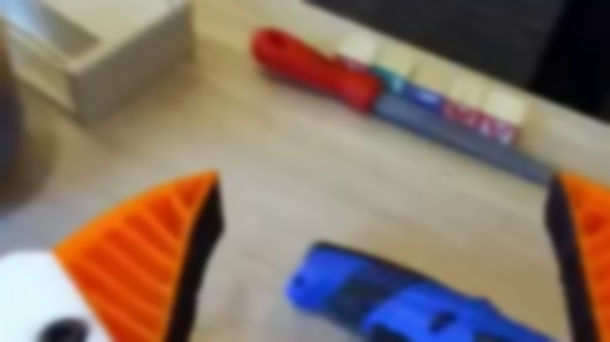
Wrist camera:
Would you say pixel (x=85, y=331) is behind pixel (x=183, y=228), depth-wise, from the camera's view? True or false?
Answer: False.
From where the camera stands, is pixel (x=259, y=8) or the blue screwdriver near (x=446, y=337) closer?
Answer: The blue screwdriver near (x=446, y=337).
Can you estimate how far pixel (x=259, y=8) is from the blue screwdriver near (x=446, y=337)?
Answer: Approx. 34.6 centimeters.
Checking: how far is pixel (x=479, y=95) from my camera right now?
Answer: Approx. 50.8 centimeters.
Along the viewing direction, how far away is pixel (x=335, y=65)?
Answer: Approx. 51.8 centimeters.
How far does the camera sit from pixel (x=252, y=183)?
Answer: Approx. 47.4 centimeters.
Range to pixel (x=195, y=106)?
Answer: Approx. 51.4 centimeters.
